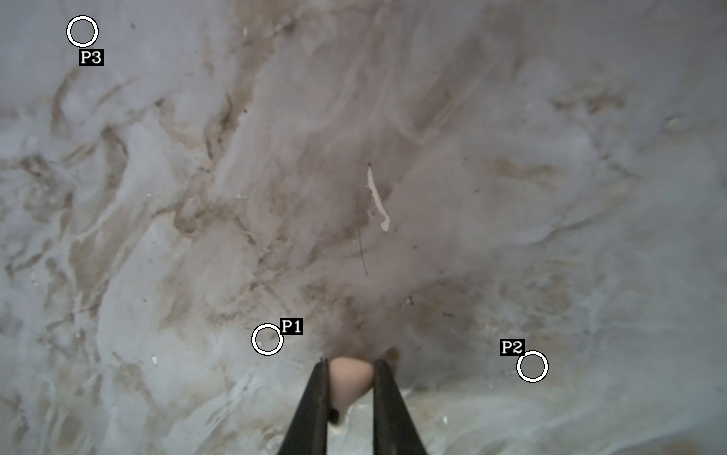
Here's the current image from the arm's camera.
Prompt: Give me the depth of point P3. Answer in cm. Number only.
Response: 8

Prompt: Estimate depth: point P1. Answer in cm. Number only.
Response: 10

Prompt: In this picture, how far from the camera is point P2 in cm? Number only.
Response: 9

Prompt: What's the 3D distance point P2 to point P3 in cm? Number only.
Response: 17

